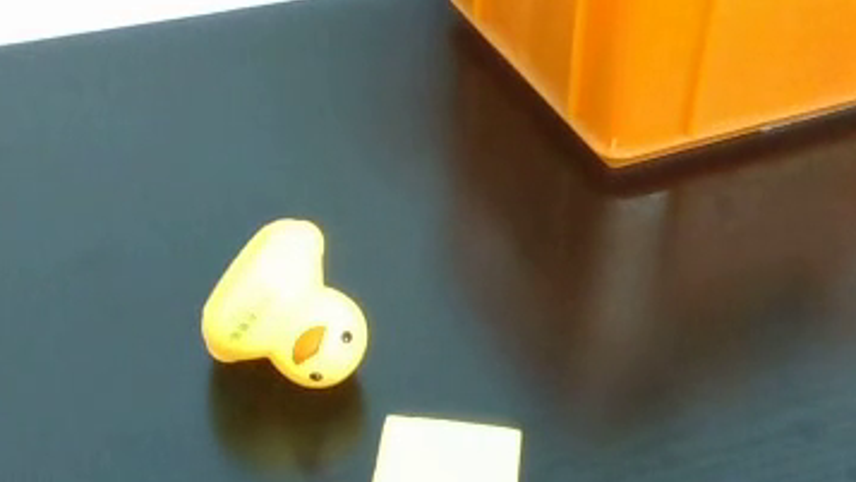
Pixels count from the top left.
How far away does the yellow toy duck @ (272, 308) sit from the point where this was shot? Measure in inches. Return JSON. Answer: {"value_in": 17.0}
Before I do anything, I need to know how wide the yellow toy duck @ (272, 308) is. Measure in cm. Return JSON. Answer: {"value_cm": 4.6}
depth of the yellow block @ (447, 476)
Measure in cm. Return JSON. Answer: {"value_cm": 37.5}
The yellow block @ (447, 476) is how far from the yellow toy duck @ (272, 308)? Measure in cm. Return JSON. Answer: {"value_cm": 8.7}
